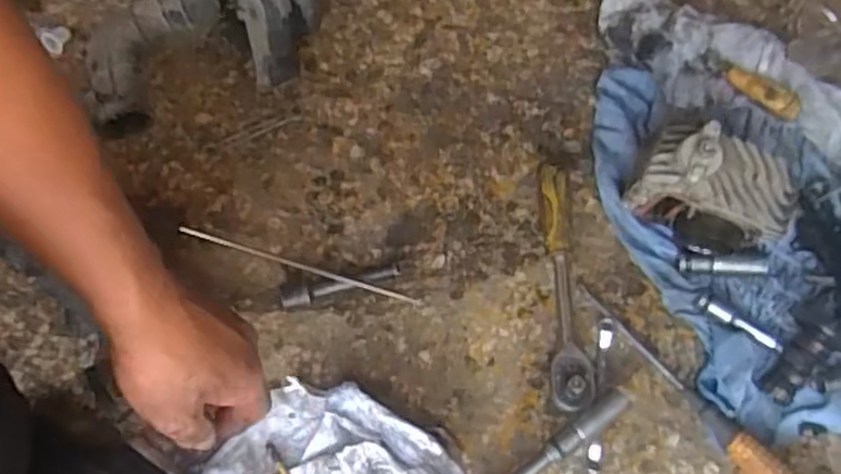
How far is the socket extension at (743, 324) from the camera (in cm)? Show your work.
Edges: (699, 299), (782, 351)
Real size across the view ≈ 9.0 cm
Size in the image = √((782 - 699)² + (351 - 299)²) = 98 px
Focal length ≈ 770 px
Depth = focal length × real size / size in the image = 770 × 9.0 / 98 = 70.7 cm
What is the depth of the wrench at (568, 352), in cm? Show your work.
Edges: (560, 169), (574, 411)
Real size across the view ≈ 22.9 cm
Size in the image = √((574 - 560)² + (411 - 169)²) = 242 px
Depth = focal length × real size / size in the image = 770 × 22.9 / 242 = 72.9 cm
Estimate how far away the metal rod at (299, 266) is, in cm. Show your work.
Edges: (177, 227), (422, 302)
Real size across the view ≈ 24.6 cm
Size in the image = √((422 - 177)² + (302 - 227)²) = 256 px
Depth = focal length × real size / size in the image = 770 × 24.6 / 256 = 74.0 cm
